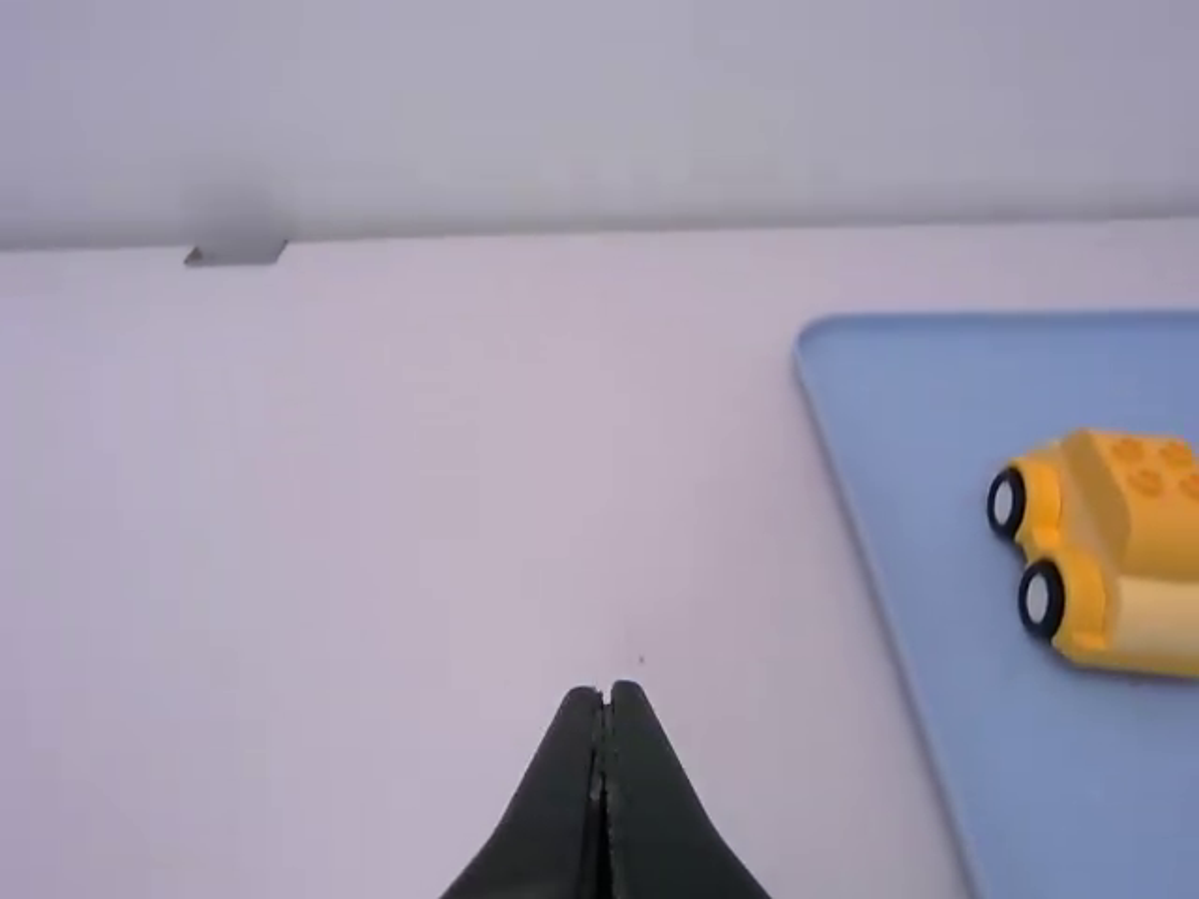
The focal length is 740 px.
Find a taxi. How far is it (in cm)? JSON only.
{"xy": [1124, 544], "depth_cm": 24.2}
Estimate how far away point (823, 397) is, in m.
0.37
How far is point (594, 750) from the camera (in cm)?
7.7
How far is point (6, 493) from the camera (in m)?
0.34
